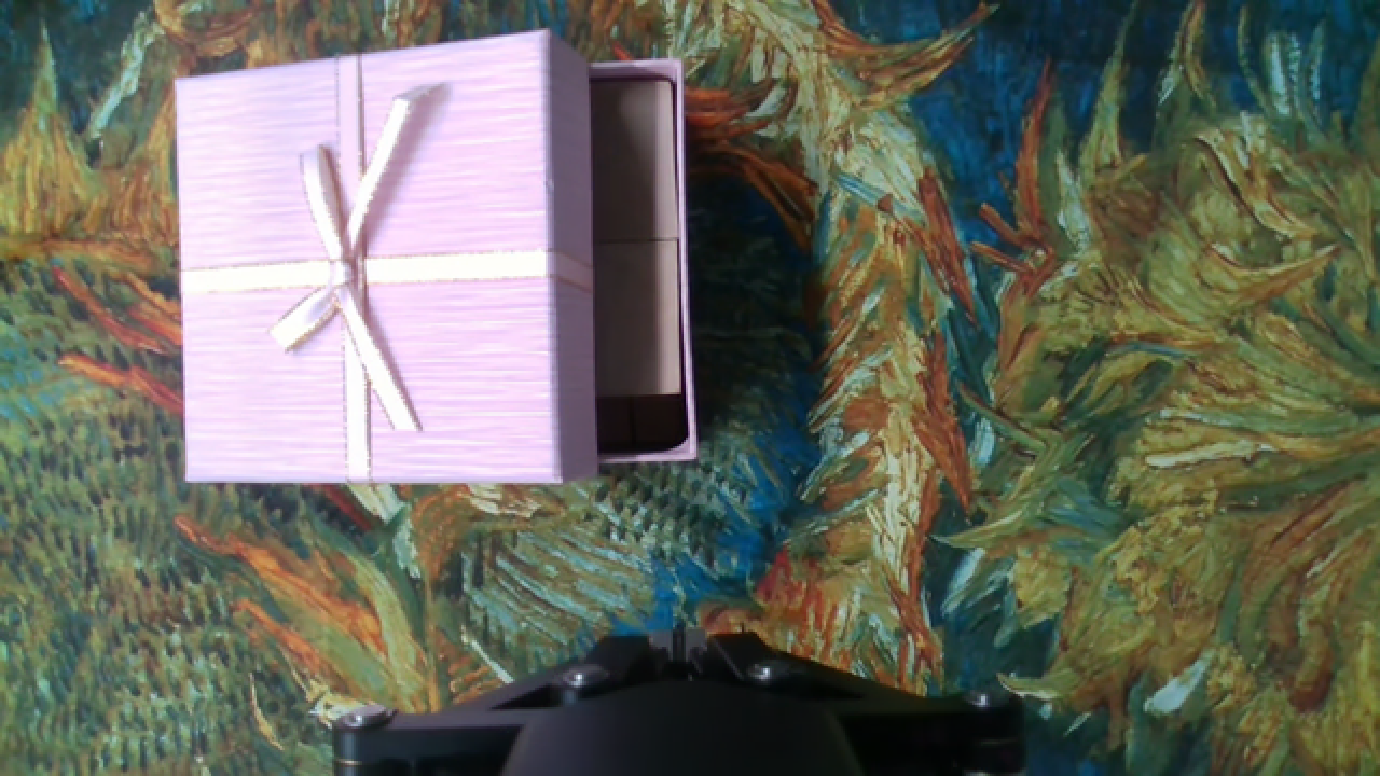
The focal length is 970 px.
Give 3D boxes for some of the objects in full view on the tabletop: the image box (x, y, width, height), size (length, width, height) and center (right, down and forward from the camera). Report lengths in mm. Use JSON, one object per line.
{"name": "open pink box", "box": [177, 30, 522, 453], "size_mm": [185, 149, 103], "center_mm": [-94, -43, 375]}

